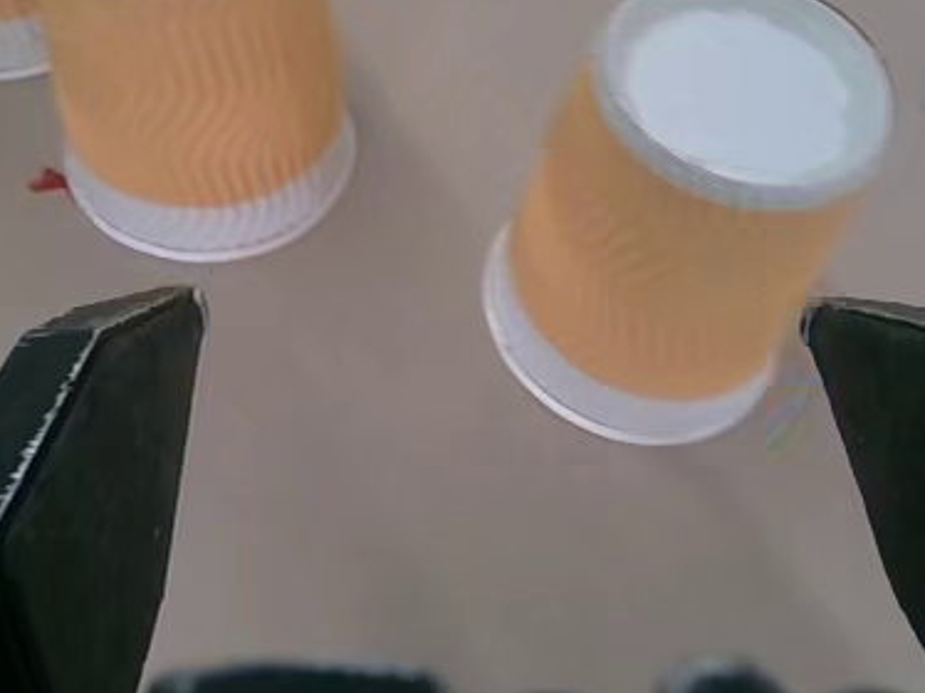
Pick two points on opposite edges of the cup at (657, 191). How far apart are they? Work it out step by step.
Actual span ≈ 5.7 cm
Edge pixels: (549, 137), (819, 272)
Apparent span = √((819 - 549)² + (272 - 137)²) = 302 px
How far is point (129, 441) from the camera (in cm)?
7.7
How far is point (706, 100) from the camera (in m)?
0.171
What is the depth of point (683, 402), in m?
0.215
